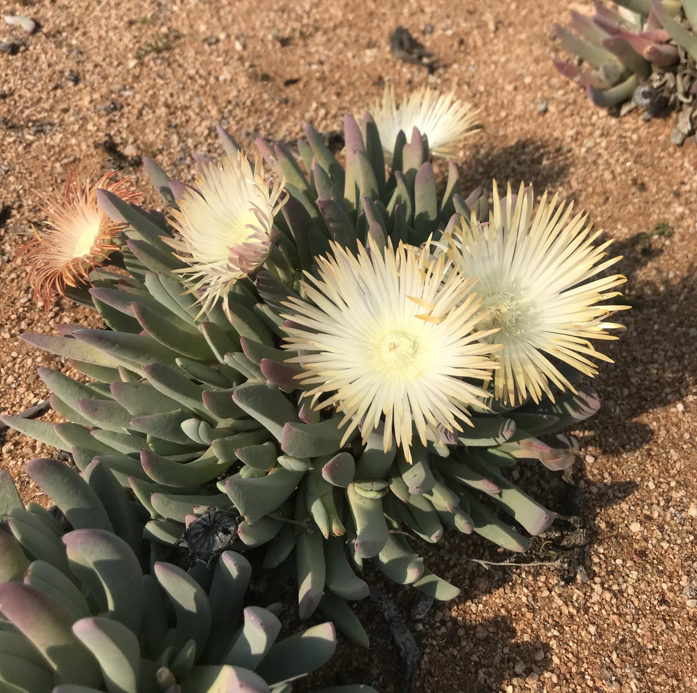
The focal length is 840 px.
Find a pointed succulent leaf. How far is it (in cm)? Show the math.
Pixel: (226, 601)
Opposite edges: (213, 662), (235, 552)
Size in pixels = √((235 − 213)² + (662 − 552)²) = 112 px
Real size ≈ 2.9 cm
Depth = focal length × real size ÷ size in pixels = 840 × 2.9 ÷ 112 = 21.8 cm
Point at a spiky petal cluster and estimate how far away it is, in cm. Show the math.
Pixel: (539, 291)
Opposite edges: (522, 184), (553, 398)
Size in pixels = √((553 − 522)² + (398 − 184)²) = 216 px
Real size ≈ 5.4 cm
Depth = focal length × real size ÷ size in pixels = 840 × 5.4 ÷ 216 = 21.0 cm
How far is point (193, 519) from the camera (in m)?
0.220
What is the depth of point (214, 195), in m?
0.238
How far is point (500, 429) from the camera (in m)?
0.226
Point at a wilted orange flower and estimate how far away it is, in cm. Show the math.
Pixel: (74, 236)
Opposite edges: (35, 302), (114, 170)
Size in pixels = √((114 − 35)² + (302 − 170)²) = 154 px
Real size ≈ 5.0 cm
Depth = focal length × real size ÷ size in pixels = 840 × 5.0 ÷ 154 = 27.3 cm
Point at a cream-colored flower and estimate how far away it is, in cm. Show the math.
Pixel: (392, 341)
Opposite edges: (306, 274), (467, 412)
Size in pixels = √((467 − 306)² + (412 − 274)²) = 212 px
Real size ≈ 5.1 cm
Depth = focal length × real size ÷ size in pixels = 840 × 5.1 ÷ 212 = 20.2 cm
